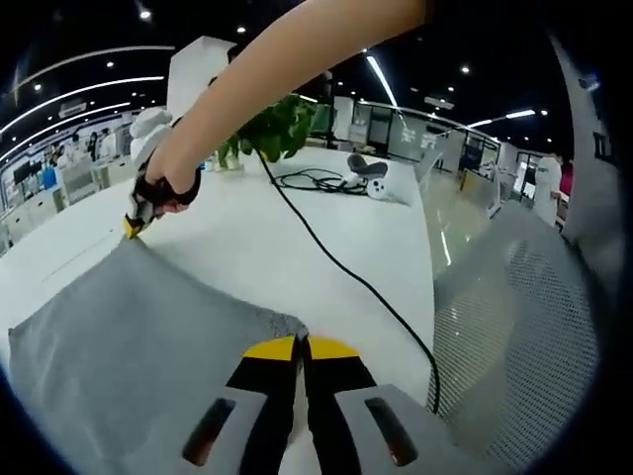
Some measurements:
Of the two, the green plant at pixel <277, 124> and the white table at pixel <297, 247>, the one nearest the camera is the white table.
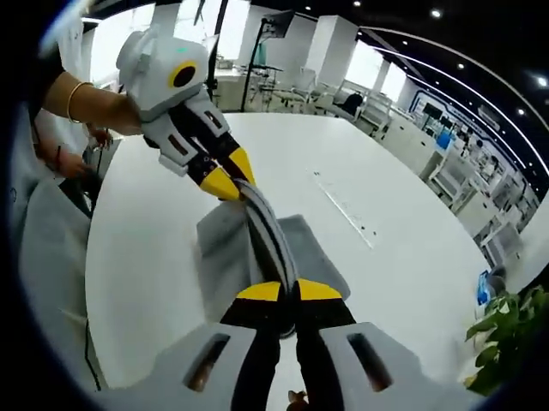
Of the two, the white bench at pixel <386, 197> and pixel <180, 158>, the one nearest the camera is pixel <180, 158>.
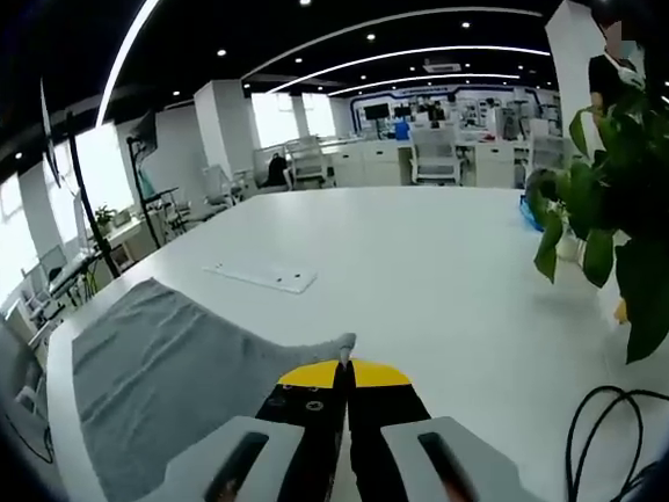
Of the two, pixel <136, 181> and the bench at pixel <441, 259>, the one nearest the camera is the bench at pixel <441, 259>.
